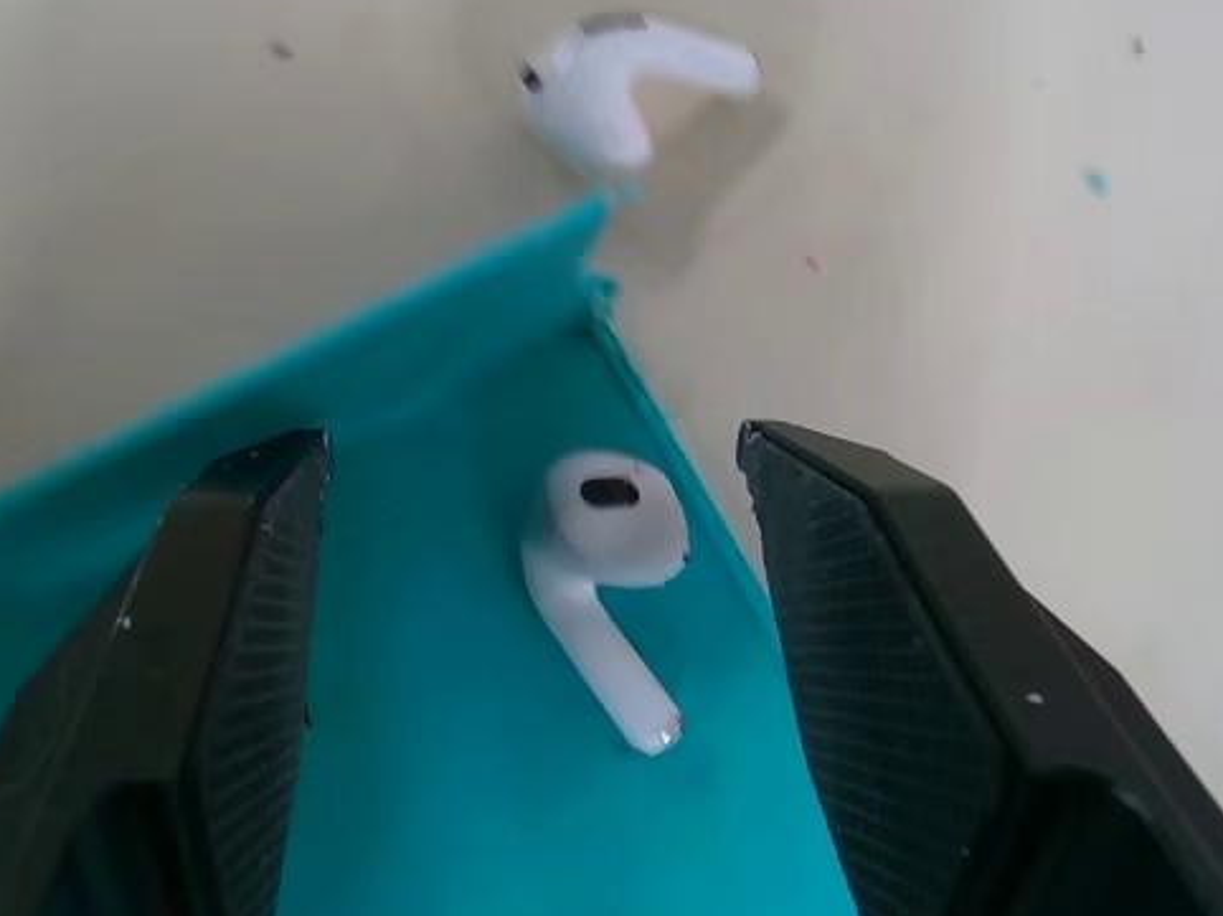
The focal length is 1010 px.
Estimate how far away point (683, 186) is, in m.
0.133
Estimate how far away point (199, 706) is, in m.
0.061
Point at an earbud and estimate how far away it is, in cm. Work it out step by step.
Pixel: (584, 112)
Opposite edges: (542, 136), (706, 33)
Size in pixels = √((706 - 542)² + (136 - 33)²) = 194 px
Physical size ≈ 2.7 cm
Depth = focal length · physical size / size in pixels = 1010 · 2.7 / 194 = 14.1 cm
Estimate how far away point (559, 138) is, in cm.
13.4
